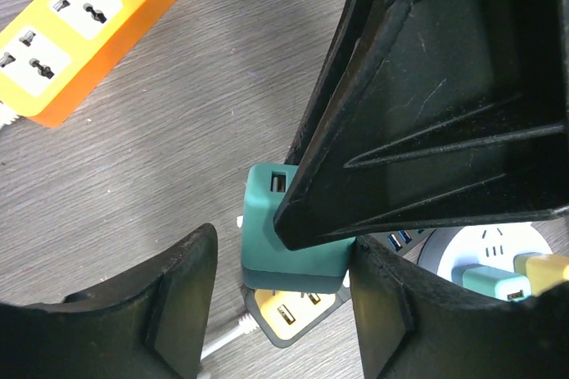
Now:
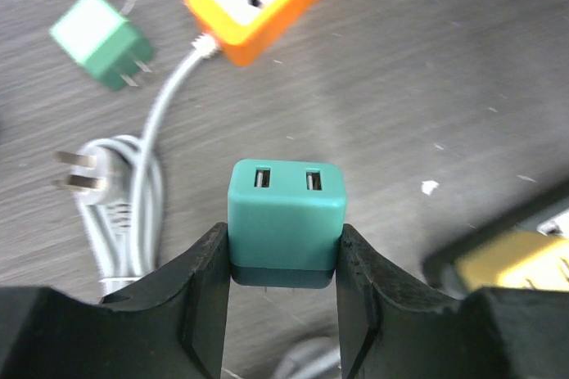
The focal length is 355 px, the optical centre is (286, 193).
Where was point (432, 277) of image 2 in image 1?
[250, 298]
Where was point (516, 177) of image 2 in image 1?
hidden
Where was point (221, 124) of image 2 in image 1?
[37, 184]
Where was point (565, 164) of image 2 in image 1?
hidden
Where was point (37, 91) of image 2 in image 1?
out of view
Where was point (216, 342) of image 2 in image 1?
on the gripper
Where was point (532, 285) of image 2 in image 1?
[289, 308]
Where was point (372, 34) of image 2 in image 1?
[177, 88]
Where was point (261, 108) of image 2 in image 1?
[77, 165]
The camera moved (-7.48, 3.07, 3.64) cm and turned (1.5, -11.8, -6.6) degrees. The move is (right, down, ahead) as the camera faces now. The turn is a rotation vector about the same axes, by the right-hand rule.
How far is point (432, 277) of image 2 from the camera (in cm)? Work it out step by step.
In image 1: (250, 298)
Lens distortion: small
Without the rotation = (250, 298) rotated by (-1.5, 11.8, 6.6) degrees = (311, 307)
Disparity in x = 311 - 432 = -121 px
Pixels from centre = 311 - 286 = 25 px
Depth = (focal length * move right - pixels from centre * move ahead) / disparity = (355 * (-7.48) - 25 * 3.64) / (-121) = (-2655.4 - 91) / (-121) = -2746.4 / (-121) = 22.7 cm
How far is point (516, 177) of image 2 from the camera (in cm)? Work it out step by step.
In image 1: hidden, so can't triangulate
Depth ~ 23.2 cm
